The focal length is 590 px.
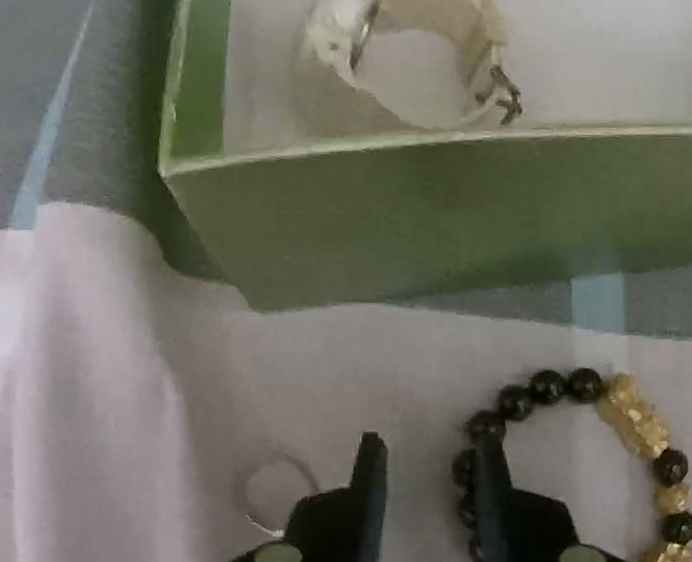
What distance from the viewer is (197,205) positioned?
97 mm

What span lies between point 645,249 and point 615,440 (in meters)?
0.050

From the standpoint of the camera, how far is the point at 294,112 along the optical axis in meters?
0.174

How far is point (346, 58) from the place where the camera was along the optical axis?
13.9 centimetres

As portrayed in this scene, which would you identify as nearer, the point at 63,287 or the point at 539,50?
the point at 63,287

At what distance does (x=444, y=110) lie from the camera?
170mm

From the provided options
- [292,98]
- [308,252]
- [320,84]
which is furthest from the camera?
[292,98]

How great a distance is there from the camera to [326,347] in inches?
5.83

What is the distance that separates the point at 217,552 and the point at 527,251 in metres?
0.100

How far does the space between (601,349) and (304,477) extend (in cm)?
8.3

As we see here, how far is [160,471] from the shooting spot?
0.409 feet

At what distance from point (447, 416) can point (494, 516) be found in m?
0.050

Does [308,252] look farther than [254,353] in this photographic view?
No

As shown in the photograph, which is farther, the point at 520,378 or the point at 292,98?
the point at 292,98

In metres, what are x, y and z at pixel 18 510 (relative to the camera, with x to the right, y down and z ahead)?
(-0.079, 0.052, 0.115)

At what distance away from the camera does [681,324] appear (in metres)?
0.143

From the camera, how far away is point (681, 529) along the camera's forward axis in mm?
121

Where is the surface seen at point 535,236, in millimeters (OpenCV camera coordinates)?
(40, -10, 121)

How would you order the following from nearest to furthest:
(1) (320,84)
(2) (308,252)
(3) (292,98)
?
1. (2) (308,252)
2. (1) (320,84)
3. (3) (292,98)

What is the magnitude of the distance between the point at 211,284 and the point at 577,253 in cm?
9.5

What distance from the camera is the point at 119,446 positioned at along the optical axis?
0.407 feet

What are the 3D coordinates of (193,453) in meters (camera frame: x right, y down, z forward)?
(-0.036, 0.039, 0.128)

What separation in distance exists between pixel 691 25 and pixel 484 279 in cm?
14.5
